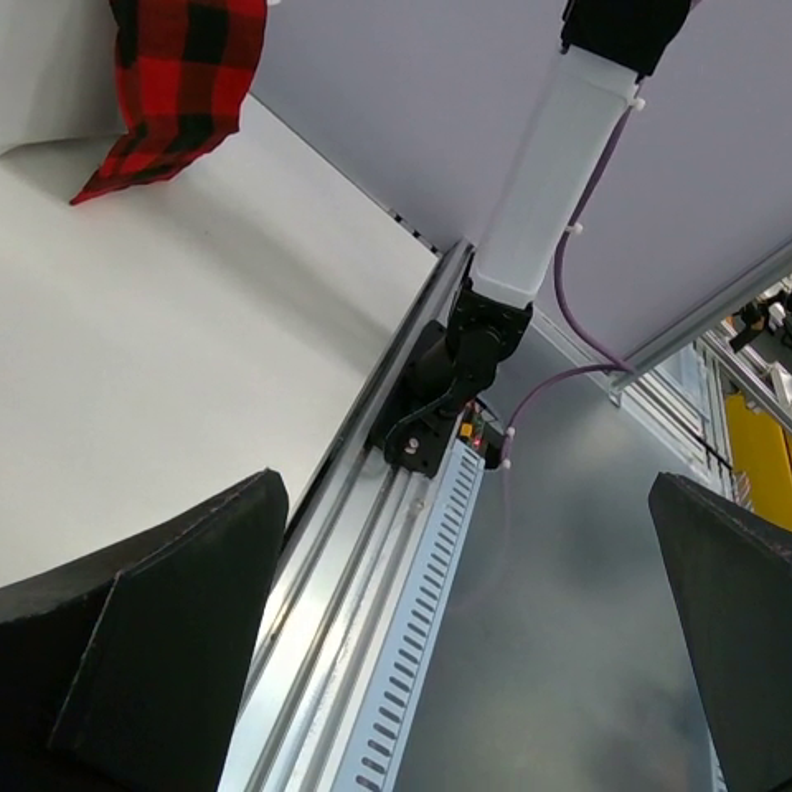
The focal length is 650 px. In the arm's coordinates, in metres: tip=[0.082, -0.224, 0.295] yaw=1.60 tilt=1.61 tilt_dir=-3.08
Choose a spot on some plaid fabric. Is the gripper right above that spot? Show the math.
Plaid fabric: pixel (187, 53)
Spot straight below the gripper: (89, 754)
Gap right in the picture ≈ -0.135 m (as if seen from straight overhead; perspective puts the point's pixel right of the landing spot)
Gap up in the picture ≈ 0.388 m
Picture right, in the arm's axes = (cos(yaw), sin(yaw)) = (cos(1.60), sin(1.60)) = (-0.029, 1.000)
Picture up, in the arm's axes = (-sin(yaw), cos(yaw)) = (-1.000, -0.029)
Move = gap right × picture right + gap up × picture up = -0.135 × (-0.029, 1.000) + 0.388 × (-1.000, -0.029) = (-0.384, -0.146) m
Goal = tip + move = (0.082, -0.224) + (-0.384, -0.146) = (-0.302, -0.370) m
Length of the move = √((-0.384)² + (-0.146)²) = 0.411 m
Lined up (within 0.02 m)? 0.411 ≥ 0.02, so no
